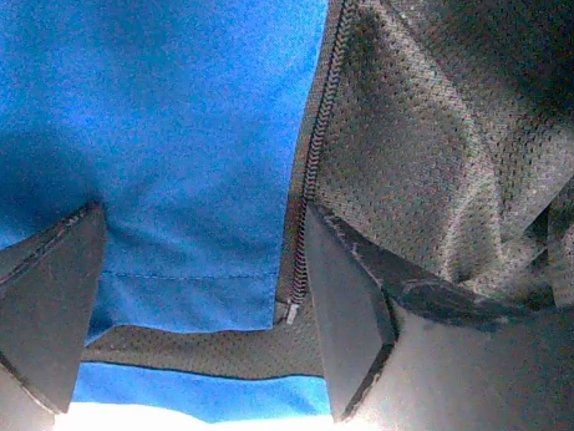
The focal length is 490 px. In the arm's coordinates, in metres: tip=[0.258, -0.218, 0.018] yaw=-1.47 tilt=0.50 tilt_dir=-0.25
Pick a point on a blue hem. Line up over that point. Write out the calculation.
Blue hem: at (192, 287)
Where the gripper would land: (202, 215)
Offset right in the image: about -0.004 m
Offset up in the image: about -0.024 m
Image right, in the arm's axes = (cos(yaw), sin(yaw)) = (cos(-1.47), sin(-1.47)) = (0.101, -0.995)
Image up, in the arm's axes = (-sin(yaw), cos(yaw)) = (0.995, 0.101)
Move = offset right * image right + offset up * image up = -0.004 * (0.101, -0.995) + (-0.024) * (0.995, 0.101) = (-0.024, 0.002) m
New position = tip + move = (0.258, -0.218) + (-0.024, 0.002) = (0.234, -0.216) m
Distance to move = sqrt((-0.024)^2 + 0.002^2) = 0.024 m
Lined up before the move (within 0.02 m)? 0.024 >= 0.02, so no
